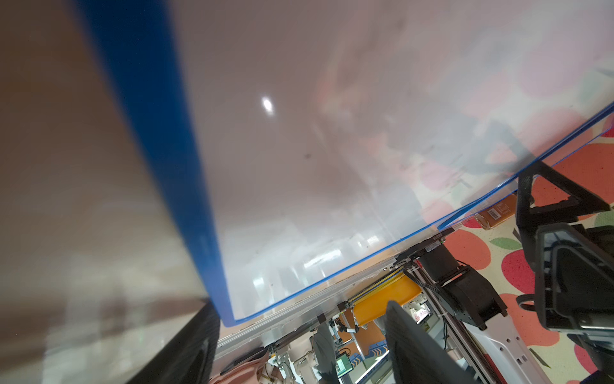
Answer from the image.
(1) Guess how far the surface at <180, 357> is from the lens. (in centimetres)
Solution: approximately 6.6 centimetres
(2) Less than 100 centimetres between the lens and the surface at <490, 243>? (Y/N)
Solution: Y
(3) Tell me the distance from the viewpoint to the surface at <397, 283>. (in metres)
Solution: approximately 0.792 metres
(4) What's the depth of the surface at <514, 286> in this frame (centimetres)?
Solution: approximately 58.4 centimetres
